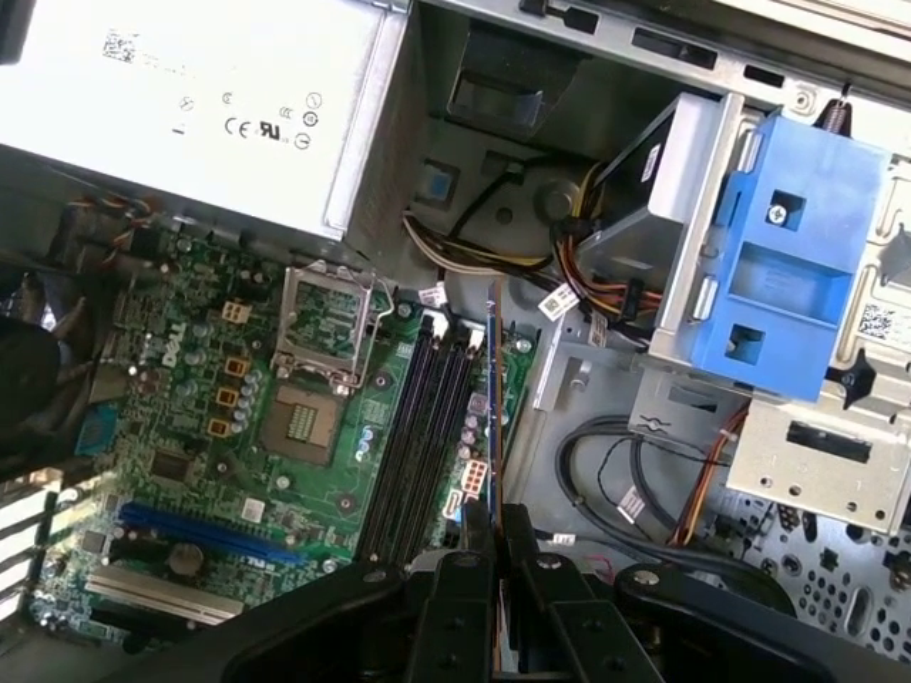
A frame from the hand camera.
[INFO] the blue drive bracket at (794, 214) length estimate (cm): 8
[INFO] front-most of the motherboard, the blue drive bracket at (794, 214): blue drive bracket
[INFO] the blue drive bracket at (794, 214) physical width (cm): 4
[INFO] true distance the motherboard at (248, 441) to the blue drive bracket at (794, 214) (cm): 29
